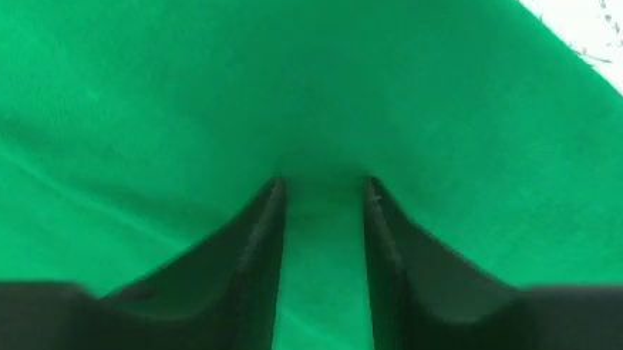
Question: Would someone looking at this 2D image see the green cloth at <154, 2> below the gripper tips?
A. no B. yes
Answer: A

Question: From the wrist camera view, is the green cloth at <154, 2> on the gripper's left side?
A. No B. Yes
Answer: B

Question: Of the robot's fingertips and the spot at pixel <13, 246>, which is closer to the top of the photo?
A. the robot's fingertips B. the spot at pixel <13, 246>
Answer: A

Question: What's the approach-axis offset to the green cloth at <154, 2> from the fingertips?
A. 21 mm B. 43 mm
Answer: A

